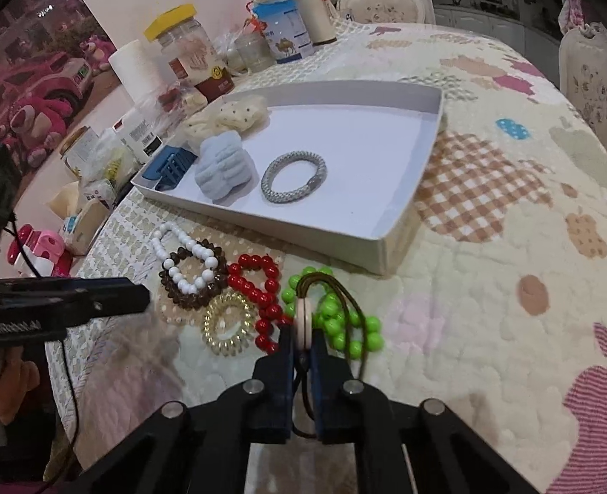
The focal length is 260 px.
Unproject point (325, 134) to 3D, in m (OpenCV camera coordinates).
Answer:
(0.023, -0.116, 0.250)

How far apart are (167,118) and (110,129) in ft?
0.384

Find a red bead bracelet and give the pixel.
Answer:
(258, 292)

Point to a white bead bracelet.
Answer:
(185, 258)

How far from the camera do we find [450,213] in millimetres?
158

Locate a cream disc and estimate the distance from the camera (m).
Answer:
[304,313], 0.120 m

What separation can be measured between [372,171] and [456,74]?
0.285 metres

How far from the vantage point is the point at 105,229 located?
310 mm

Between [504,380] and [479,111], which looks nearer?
[504,380]

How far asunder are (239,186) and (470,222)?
7.87 inches

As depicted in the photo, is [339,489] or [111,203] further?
[111,203]

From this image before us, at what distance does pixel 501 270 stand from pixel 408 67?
367mm

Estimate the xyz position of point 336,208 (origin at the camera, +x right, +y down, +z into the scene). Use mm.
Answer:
(24, -28, 187)

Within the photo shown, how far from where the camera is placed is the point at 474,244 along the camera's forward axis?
0.140 metres

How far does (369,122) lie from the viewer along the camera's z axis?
0.243 meters

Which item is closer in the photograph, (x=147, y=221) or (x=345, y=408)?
(x=345, y=408)

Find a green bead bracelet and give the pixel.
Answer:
(339,318)

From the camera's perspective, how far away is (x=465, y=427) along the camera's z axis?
0.051 metres

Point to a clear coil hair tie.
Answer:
(228,322)

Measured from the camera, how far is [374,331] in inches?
4.99

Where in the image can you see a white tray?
[300,235]

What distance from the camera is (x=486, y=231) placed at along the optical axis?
0.467 feet

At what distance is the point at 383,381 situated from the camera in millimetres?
115
